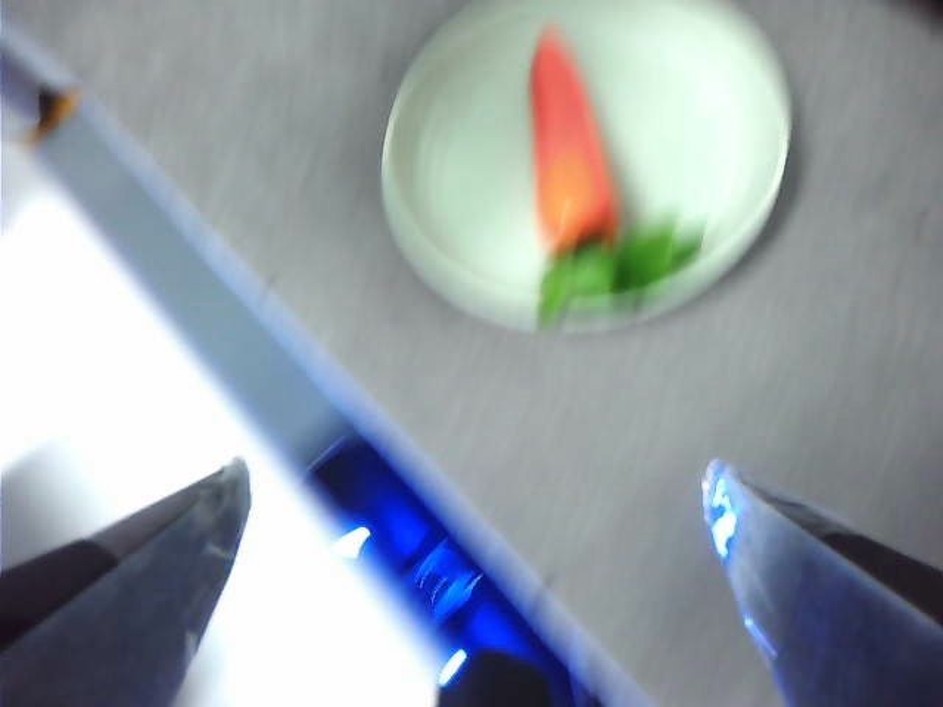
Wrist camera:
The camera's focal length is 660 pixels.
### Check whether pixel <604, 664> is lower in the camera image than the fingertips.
Yes

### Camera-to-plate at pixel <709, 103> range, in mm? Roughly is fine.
Around 339 millimeters

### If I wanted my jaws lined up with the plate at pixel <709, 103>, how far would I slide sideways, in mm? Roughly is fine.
Right by 116 millimeters

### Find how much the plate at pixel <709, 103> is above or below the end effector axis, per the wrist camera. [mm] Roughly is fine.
Up by 67 millimeters

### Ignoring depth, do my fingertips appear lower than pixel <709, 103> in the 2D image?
Yes

